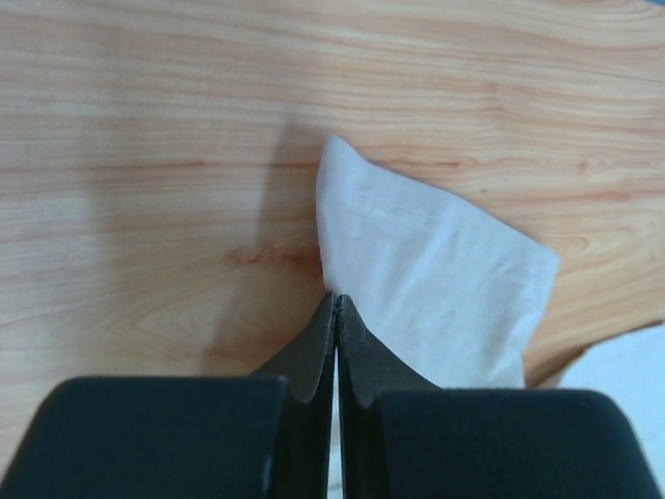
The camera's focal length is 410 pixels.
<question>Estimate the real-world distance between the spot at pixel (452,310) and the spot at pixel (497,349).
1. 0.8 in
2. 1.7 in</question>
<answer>2</answer>
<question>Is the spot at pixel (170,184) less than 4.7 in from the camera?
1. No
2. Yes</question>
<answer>1</answer>
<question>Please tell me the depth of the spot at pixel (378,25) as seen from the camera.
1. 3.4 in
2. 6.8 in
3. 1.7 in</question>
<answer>2</answer>
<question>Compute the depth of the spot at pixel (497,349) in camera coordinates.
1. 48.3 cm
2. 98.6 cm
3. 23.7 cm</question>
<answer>3</answer>
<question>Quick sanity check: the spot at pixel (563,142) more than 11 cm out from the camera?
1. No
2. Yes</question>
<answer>2</answer>
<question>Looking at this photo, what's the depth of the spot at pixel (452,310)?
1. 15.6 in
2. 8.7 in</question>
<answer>2</answer>
